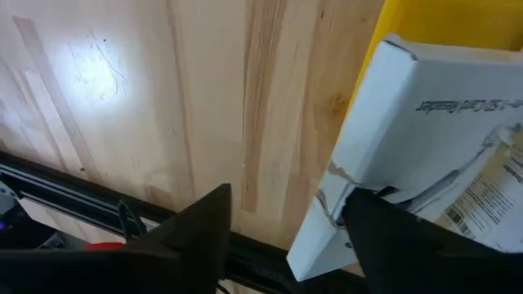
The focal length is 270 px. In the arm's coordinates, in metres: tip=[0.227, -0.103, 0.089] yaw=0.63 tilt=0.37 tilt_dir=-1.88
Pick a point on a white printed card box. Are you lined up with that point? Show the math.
White printed card box: at (425, 131)
Going straight down, the gripper lands at: (318, 109)
Error right in the picture ≈ 0.043 m
Error up in the picture ≈ 0.033 m (measured in the arm's xy plane; from this camera angle, the point appears below the landing spot)
Picture right, in the arm's axes = (cos(yaw), sin(yaw)) = (cos(0.63), sin(0.63)) = (0.808, 0.589)
Picture up, in the arm's axes = (-sin(yaw), cos(yaw)) = (-0.589, 0.808)
Move = error right * picture right + error up * picture up = 0.043 * (0.808, 0.589) + 0.033 * (-0.589, 0.808) = (0.015, 0.052) m
Target = tip + move = (0.227, -0.103) + (0.015, 0.052) = (0.242, -0.051) m
Length of the move = sqrt(0.015^2 + 0.052^2) = 0.054 m
Lined up (within 0.02 m)? 0.054 >= 0.02, so no
